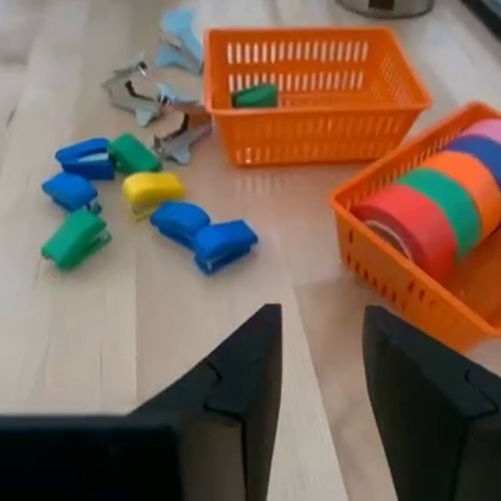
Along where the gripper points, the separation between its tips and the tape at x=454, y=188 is 6 in.
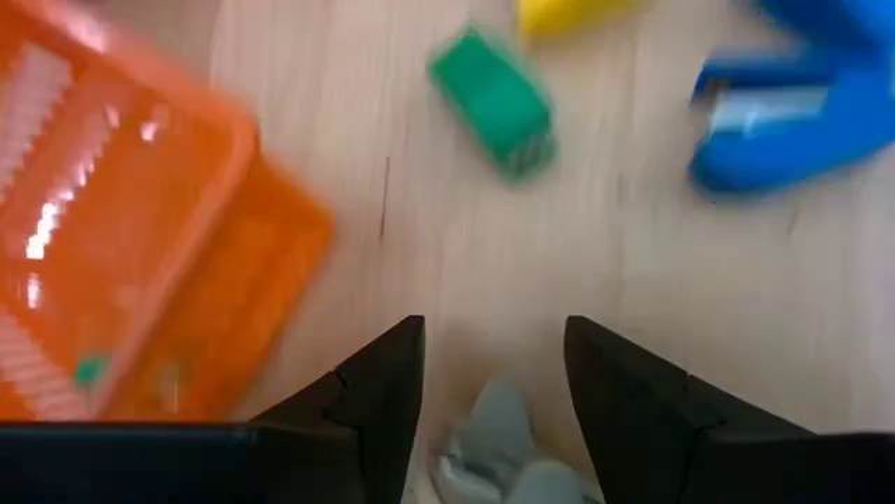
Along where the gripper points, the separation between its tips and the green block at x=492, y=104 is 1 in.
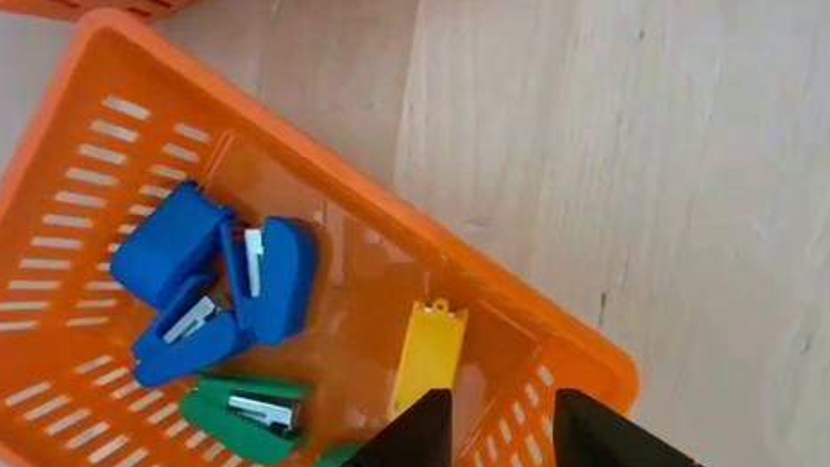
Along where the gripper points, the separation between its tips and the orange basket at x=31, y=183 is 2 in.
